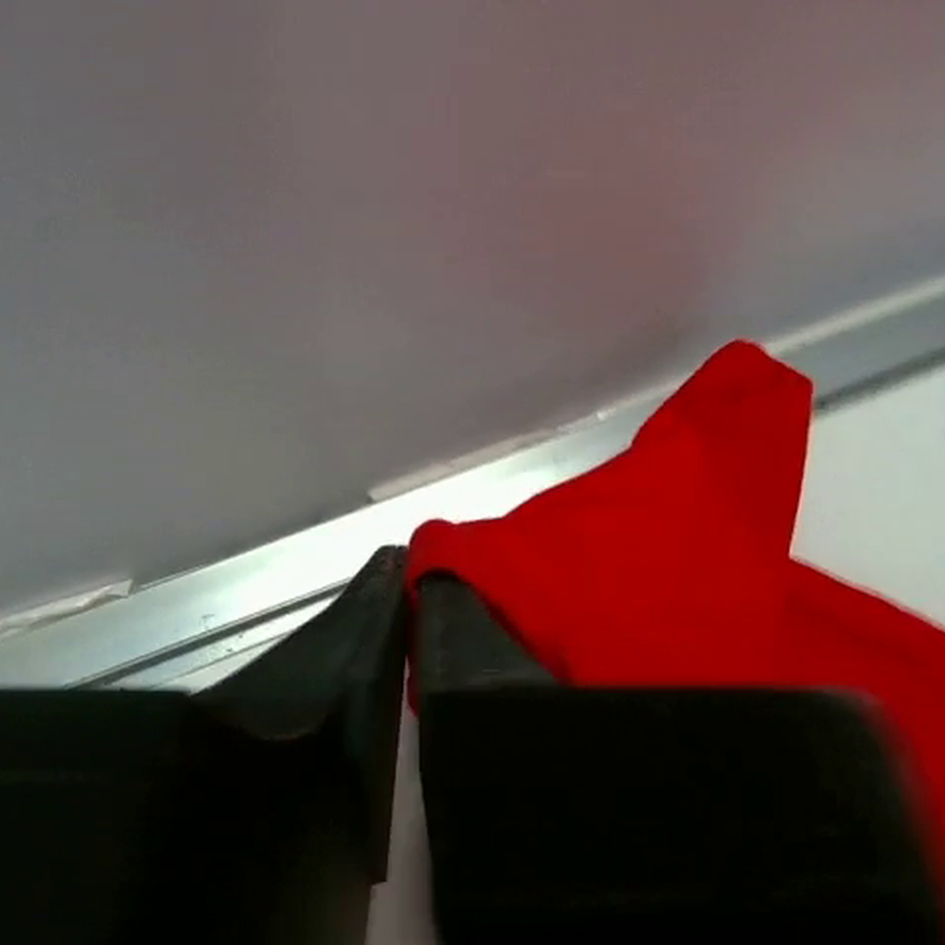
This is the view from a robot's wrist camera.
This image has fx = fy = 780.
distance, fingertips to the red cloth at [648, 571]: 6.8 cm.
